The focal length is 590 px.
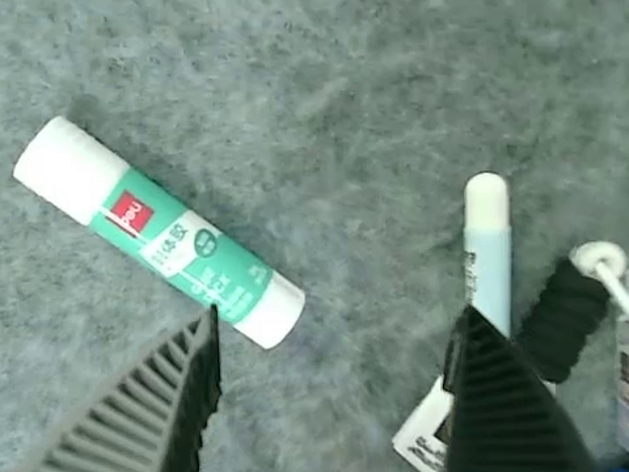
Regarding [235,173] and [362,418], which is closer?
[235,173]

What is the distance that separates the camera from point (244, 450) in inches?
7.38

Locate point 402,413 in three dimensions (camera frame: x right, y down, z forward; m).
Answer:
(0.029, 0.057, 0.191)

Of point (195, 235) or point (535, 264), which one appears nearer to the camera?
point (195, 235)

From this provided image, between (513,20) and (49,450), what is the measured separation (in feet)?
0.491

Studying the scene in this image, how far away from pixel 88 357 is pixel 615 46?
0.566 ft

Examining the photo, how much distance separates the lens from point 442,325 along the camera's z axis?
0.184 m

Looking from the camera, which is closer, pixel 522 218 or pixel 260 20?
pixel 260 20

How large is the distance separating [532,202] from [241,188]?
0.278 ft

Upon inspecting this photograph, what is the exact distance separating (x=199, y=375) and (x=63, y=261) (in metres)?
0.075

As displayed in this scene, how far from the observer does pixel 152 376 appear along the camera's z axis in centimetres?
10.3

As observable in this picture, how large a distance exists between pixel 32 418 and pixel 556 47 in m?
0.185

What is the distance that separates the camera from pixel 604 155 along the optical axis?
0.580ft

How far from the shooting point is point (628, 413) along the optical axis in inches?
7.65

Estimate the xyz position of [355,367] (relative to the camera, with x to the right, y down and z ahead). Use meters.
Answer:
(0.013, 0.041, 0.184)

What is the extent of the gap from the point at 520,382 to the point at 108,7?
129 millimetres

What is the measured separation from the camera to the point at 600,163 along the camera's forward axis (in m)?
0.177

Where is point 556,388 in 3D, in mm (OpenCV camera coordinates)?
(79, 50, 197)

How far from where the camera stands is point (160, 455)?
8.6cm

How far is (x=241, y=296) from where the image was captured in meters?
0.154

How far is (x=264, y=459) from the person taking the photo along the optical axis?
0.621ft
